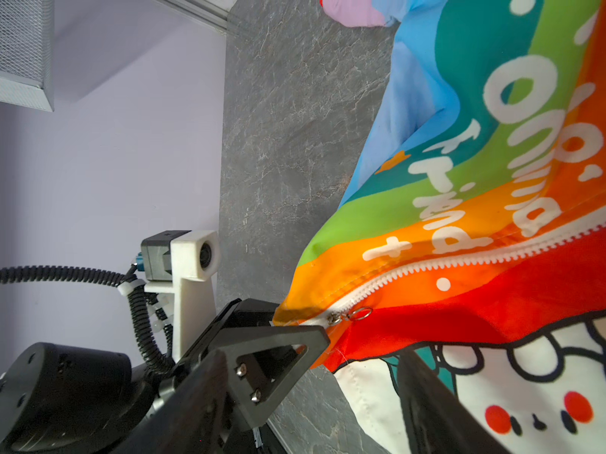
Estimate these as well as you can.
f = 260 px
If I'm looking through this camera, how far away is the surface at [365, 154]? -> The surface at [365, 154] lies at roughly 20.7 centimetres from the camera.
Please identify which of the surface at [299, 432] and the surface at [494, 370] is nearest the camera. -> Looking at the surface at [299, 432] and the surface at [494, 370], what sits nearer the lens is the surface at [494, 370].
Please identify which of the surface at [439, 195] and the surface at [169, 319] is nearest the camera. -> Looking at the surface at [439, 195] and the surface at [169, 319], what sits nearer the lens is the surface at [439, 195].
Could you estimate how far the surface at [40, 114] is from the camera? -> The surface at [40, 114] lies at roughly 47.2 centimetres from the camera.
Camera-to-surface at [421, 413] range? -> The camera is separated from the surface at [421, 413] by 7.5 centimetres.
